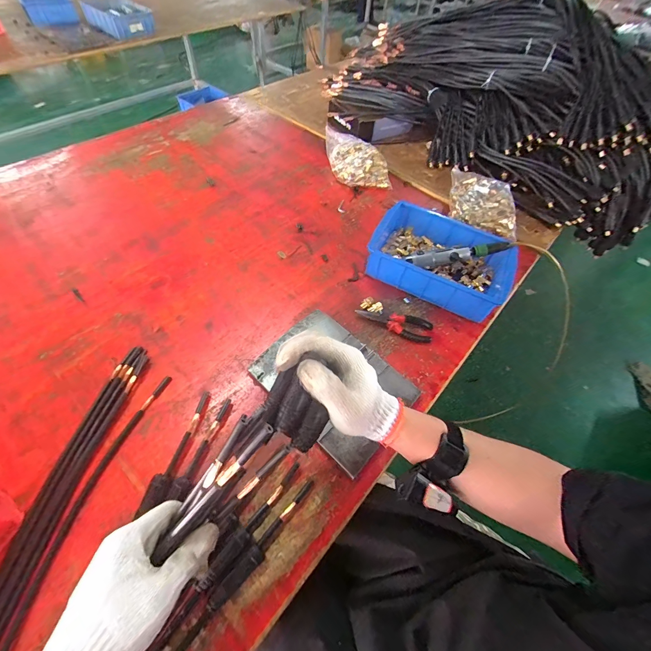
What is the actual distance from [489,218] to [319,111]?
28.94 inches

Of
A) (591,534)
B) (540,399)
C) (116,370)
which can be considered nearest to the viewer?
(591,534)

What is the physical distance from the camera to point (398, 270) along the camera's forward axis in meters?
0.663

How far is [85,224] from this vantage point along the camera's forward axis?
731 mm

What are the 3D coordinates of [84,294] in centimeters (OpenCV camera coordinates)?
(-47.9, -6.2, 62.4)

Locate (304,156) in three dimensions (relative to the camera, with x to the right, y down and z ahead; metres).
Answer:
(-0.069, -0.545, 1.009)

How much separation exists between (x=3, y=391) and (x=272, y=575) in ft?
1.683

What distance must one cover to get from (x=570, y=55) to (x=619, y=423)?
1468 mm

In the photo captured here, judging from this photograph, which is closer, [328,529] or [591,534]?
[591,534]

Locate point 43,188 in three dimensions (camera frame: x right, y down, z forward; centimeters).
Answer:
(-71.4, -34.6, 79.4)

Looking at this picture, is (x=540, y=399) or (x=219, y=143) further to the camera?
(x=540, y=399)

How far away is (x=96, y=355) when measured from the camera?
21.70 inches

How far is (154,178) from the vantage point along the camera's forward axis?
85.1 centimetres

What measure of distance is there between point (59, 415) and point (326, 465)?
0.431 m

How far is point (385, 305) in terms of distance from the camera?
2.219ft

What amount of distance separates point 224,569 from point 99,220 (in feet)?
2.531

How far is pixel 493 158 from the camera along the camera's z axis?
95.7cm

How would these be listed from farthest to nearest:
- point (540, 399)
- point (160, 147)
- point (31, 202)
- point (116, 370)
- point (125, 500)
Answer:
point (540, 399)
point (160, 147)
point (31, 202)
point (116, 370)
point (125, 500)

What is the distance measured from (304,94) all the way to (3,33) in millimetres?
1325

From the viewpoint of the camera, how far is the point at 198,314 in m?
0.627

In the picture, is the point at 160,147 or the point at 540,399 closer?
the point at 160,147

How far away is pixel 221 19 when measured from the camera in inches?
75.51

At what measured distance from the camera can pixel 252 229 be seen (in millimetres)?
778
